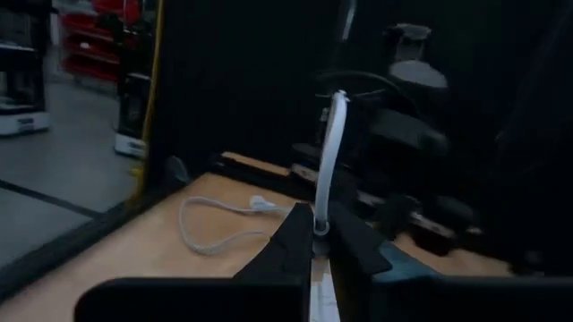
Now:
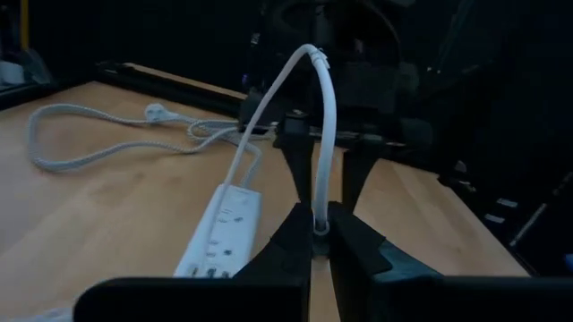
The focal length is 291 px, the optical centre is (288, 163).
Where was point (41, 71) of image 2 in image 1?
[182, 171]
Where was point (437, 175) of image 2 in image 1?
[509, 264]
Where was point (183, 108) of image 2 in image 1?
[274, 195]
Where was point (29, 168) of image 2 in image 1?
[187, 251]
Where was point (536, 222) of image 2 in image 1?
out of view
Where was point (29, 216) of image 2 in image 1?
hidden
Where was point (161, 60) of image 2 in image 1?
[245, 141]
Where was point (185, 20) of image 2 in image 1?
[267, 110]
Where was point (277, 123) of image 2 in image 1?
hidden
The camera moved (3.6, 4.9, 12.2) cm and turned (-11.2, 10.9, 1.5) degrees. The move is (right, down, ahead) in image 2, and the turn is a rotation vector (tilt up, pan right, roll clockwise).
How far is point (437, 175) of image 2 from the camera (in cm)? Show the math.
Same point in image 1: (509, 264)
Lens distortion: small
With the camera's turn undone = (509, 264) rotated by (11.2, -10.9, -1.5) degrees = (427, 192)
Disparity in y = 192 - 175 = 17 px
Pixels from centre = 192 - 163 = 29 px
Depth = (focal length * move down - pixels from centre * move ahead) / disparity = (291 * 4.9 - 29 * 12.2) / 17 = (1425.9 - 353.8) / 17 = 1072.1 / 17 = 63.1 cm
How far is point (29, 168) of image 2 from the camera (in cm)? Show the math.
Same point in image 1: (187, 251)
Lens distortion: small
With the camera's turn undone = (187, 251) rotated by (11.2, -10.9, -1.5) degrees = (127, 200)
Disparity in x = 127 - 29 = 98 px
Pixels from centre = 127 - 288 = -161 px
Depth = (focal length * move right - pixels from centre * move ahead) / disparity = (291 * 3.6 - (-161) * 12.2) / 98 = (1047.6 - (-1964.2)) / 98 = 3011.8 / 98 = 30.7 cm
